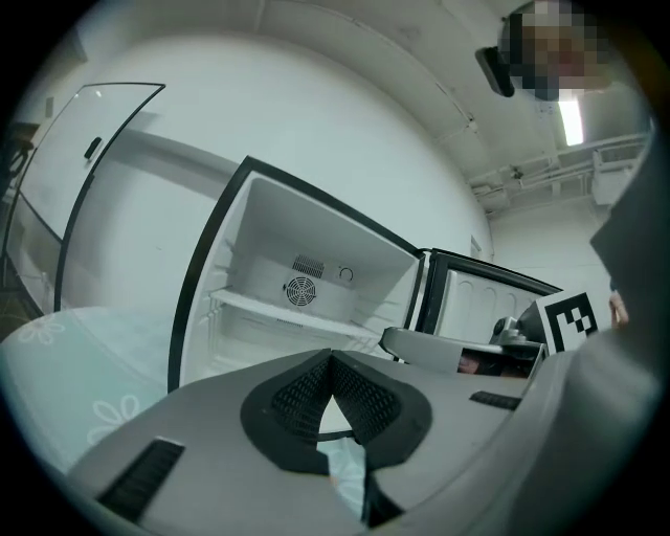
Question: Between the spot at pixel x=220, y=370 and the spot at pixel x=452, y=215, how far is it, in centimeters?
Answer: approx. 200.5 centimeters

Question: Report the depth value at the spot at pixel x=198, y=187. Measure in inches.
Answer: approx. 23.0 inches

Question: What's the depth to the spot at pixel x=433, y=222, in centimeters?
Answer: approx. 117.8 centimeters

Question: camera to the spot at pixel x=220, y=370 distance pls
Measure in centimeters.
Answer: approx. 28.8 centimeters

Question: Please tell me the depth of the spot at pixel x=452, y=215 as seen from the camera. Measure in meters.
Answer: approx. 1.371 meters

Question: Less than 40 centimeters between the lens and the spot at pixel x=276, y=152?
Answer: nope

